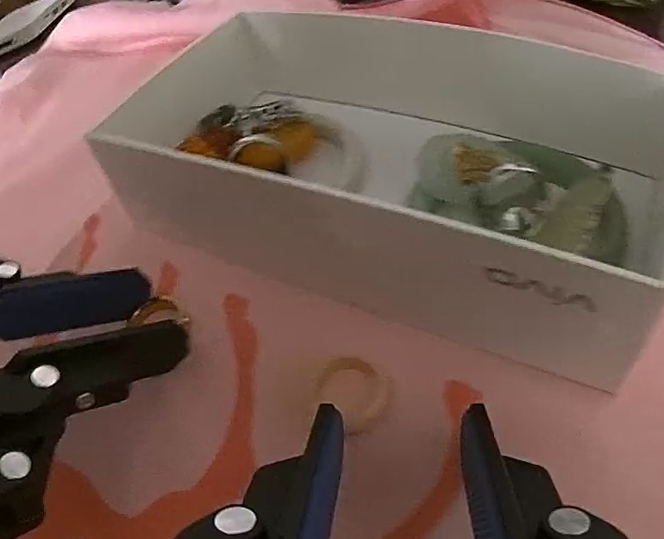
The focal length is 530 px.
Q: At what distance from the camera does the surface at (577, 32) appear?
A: 224 mm
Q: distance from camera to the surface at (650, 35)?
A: 247 mm
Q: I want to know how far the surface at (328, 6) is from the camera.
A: 251 mm
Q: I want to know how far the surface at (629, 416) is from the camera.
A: 118 mm
